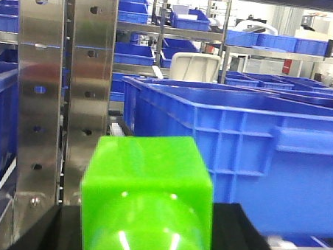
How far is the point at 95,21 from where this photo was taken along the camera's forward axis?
1.276 feet

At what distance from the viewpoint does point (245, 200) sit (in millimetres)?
456

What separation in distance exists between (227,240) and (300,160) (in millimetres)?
397

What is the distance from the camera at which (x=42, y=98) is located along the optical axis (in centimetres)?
39.8

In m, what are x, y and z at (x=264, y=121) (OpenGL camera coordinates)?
(0.113, 0.004, -0.436)

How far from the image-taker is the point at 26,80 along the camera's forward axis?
39.0cm

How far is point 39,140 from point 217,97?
1.742ft

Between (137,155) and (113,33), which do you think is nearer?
(137,155)

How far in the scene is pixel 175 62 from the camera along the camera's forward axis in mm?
2724

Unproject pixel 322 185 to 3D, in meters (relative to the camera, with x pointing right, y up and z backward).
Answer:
(0.196, -0.076, -0.481)

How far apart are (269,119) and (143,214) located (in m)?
0.376

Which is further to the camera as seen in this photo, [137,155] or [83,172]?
[83,172]

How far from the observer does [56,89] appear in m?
0.398

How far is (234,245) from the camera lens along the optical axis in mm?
95

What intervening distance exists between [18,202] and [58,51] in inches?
7.27

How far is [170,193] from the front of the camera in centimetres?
9.0

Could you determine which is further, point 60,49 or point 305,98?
point 305,98
